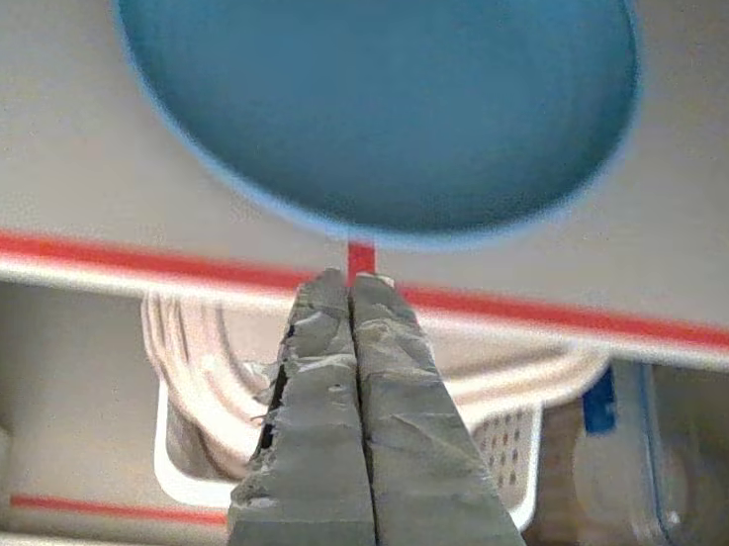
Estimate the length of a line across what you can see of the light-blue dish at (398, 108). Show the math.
Real span ≈ 17.5 cm
Edges: (159, 108), (633, 108)
Span in pixels = 633 − 159 = 474 px
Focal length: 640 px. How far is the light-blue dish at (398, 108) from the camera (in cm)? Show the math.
Distance = focal length × real span ÷ span in pixels = 640 × 17.5 ÷ 474 = 23.6 cm
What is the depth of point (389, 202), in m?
0.230
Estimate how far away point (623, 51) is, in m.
0.251
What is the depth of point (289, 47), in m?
0.249
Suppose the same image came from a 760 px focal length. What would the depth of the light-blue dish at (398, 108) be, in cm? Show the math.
Distance = focal length × real span ÷ span in pixels = 760 × 17.5 ÷ 474 = 28.1 cm
